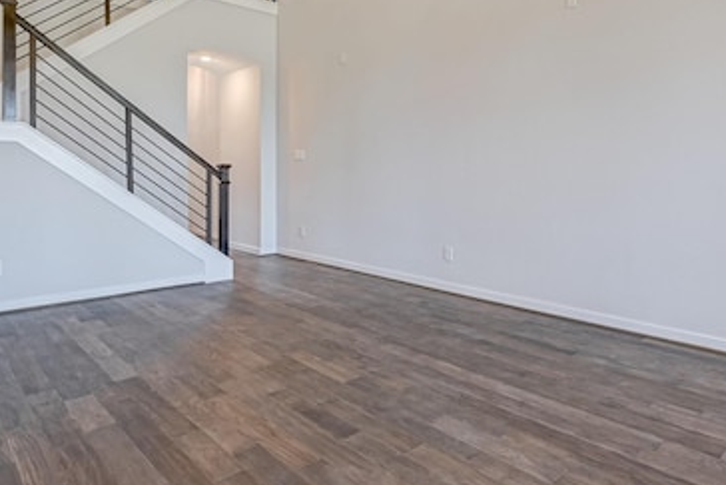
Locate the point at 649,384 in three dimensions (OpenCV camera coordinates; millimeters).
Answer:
(1486, 711, 2786)

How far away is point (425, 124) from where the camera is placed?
4.74 meters

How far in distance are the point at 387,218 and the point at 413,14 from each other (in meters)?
1.98

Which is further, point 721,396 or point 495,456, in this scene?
point 721,396

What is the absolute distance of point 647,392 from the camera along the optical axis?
106 inches

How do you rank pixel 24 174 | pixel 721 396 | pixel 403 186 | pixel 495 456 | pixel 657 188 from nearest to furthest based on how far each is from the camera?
pixel 495 456, pixel 721 396, pixel 657 188, pixel 24 174, pixel 403 186

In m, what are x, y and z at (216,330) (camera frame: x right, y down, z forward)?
(-0.97, 0.56, 3.68)

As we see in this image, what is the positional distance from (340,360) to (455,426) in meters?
0.94

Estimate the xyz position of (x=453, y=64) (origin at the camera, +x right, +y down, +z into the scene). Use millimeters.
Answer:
(806, -1572, 4428)

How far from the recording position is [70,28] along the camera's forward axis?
19.5ft

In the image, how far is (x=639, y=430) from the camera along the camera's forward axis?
91.3 inches

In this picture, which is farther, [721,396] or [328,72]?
[328,72]

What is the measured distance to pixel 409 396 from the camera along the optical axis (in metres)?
2.67

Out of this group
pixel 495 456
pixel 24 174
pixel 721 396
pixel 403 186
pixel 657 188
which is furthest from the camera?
pixel 403 186

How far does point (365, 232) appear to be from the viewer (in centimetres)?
548

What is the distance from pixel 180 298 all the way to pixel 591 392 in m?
3.19

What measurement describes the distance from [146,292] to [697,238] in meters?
4.19

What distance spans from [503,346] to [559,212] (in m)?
1.14

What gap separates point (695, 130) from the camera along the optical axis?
311 centimetres

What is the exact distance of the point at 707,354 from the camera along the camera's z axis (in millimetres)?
3178

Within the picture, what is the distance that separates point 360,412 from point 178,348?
4.55 feet

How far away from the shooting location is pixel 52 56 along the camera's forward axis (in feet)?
17.0

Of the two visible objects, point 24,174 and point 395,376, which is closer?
point 395,376
